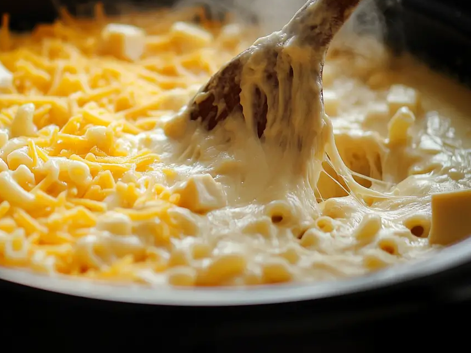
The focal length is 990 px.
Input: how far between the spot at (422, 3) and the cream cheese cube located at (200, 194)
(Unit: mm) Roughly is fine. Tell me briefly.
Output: Around 211 millimeters, point to point.
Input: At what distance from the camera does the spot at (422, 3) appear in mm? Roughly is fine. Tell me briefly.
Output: Looks like 563 millimeters.
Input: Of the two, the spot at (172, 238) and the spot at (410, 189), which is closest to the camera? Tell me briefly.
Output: Going with the spot at (172, 238).
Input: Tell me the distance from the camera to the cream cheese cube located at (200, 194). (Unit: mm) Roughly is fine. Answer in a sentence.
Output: It's about 428 millimeters away.
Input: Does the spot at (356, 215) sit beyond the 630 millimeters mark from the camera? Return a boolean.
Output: false
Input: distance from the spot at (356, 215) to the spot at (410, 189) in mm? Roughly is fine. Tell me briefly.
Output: 47 millimeters or so.
